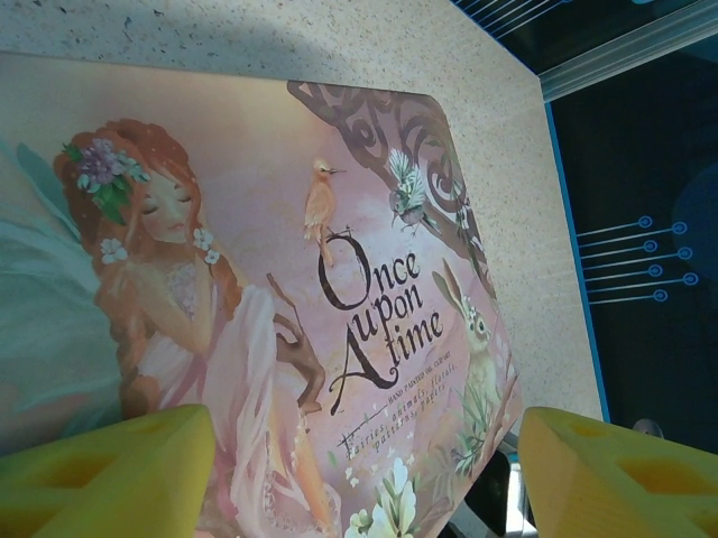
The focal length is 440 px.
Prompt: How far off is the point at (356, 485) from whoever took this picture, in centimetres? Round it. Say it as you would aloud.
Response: Fourteen centimetres.

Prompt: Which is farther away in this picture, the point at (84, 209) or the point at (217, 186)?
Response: The point at (217, 186).

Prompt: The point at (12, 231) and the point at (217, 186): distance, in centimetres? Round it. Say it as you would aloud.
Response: Five centimetres.

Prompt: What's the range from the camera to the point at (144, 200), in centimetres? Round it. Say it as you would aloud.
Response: Eleven centimetres.

